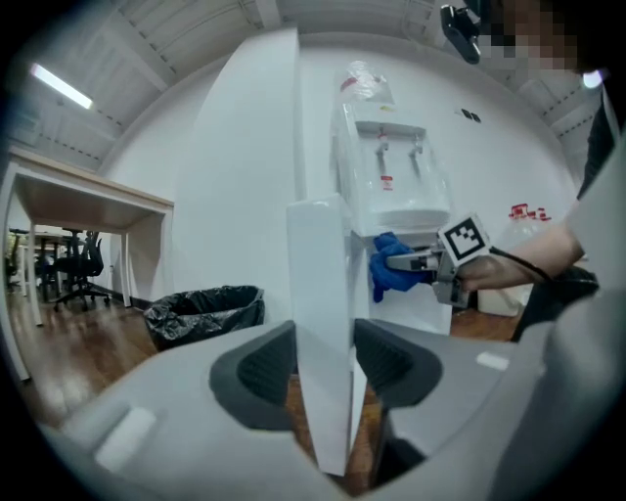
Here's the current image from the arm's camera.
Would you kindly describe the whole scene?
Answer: This is a wide, fisheye view of an office-like room with white walls, where a gripper at the bottom holds a white panel-like object. A white water dispenser stands in the middle, and a person's arm with a device attached is holding something blue in front of it. To the left are a table, a bin with a black liner and some office chairs in the background.
Verify: the spot seen at [393, 278] has smaller depth from the camera than the point at [207, 323]. Return a boolean.
Answer: false
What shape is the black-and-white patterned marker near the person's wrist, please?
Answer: Square
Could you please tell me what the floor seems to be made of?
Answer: Brown wood or wood-look planks
